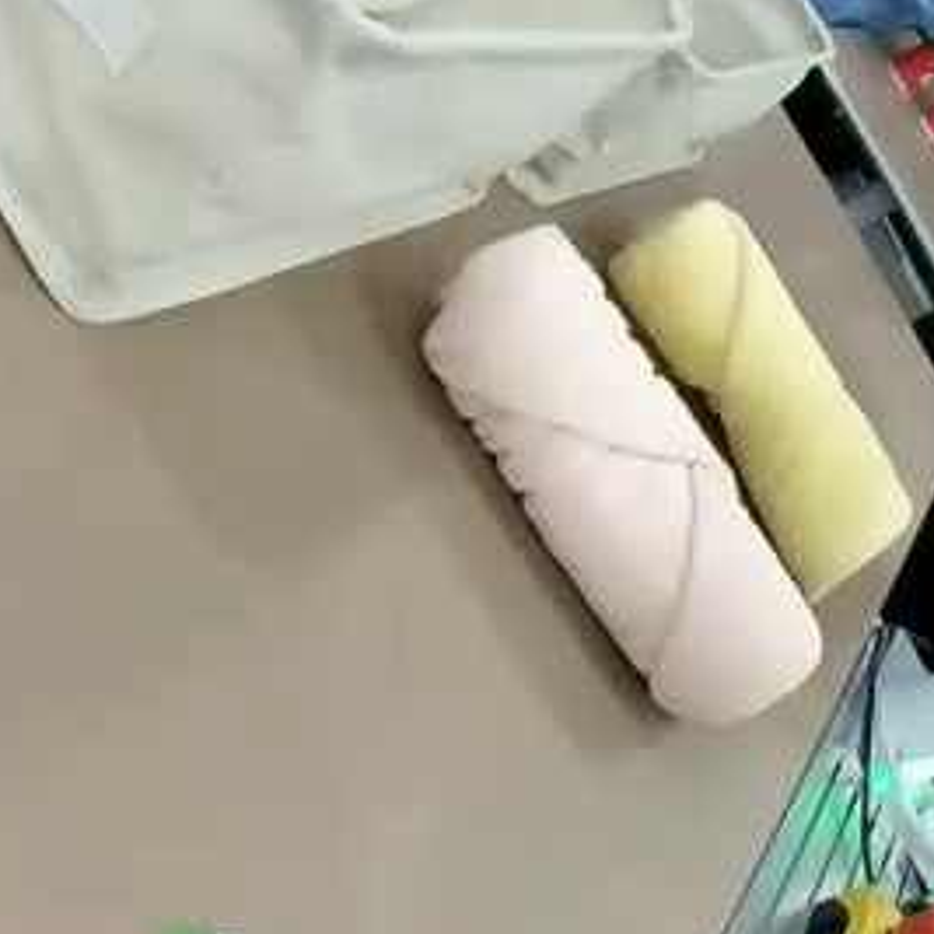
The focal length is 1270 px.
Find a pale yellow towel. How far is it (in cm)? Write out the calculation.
Location: (701, 285)
Endpoints: (662, 226), (866, 556)
Apparent size = √((866 − 662)² + (556 − 226)²) = 388 px
Actual size ≈ 20.3 cm
Distance = focal length × actual size ÷ apparent size = 1270 × 20.3 ÷ 388 = 66.4 cm
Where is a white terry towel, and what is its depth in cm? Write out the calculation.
Location: (599, 449)
Endpoints: (469, 262), (773, 702)
Apparent size = √((773 − 469)² + (702 − 262)²) = 535 px
Actual size ≈ 21.0 cm
Distance = focal length × actual size ÷ apparent size = 1270 × 21.0 ÷ 535 = 49.9 cm
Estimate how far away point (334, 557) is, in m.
0.422
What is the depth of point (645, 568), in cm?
49.3
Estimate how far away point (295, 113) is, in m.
0.321
